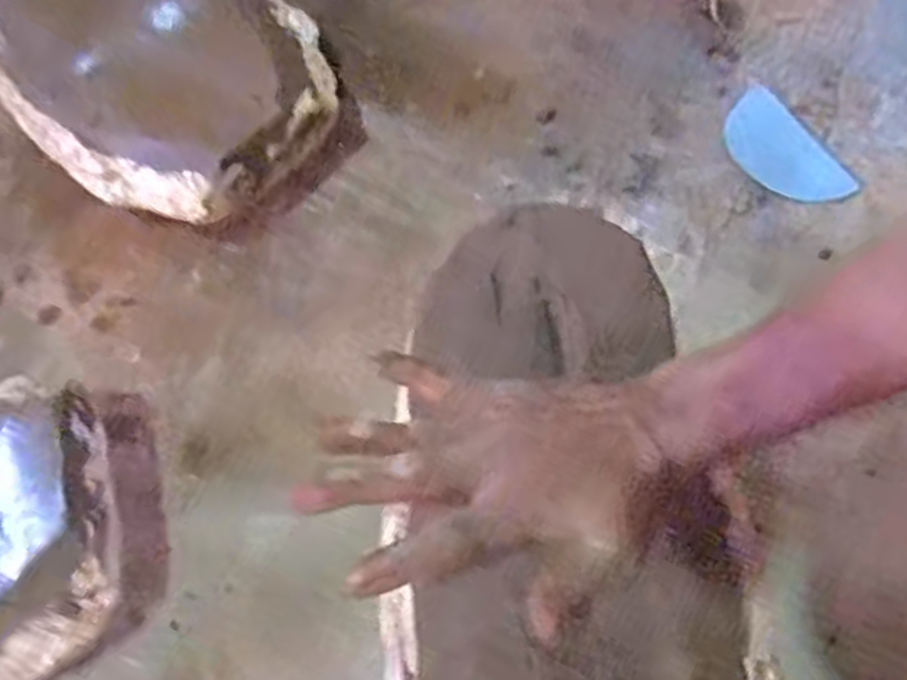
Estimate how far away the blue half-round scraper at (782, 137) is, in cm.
63.5
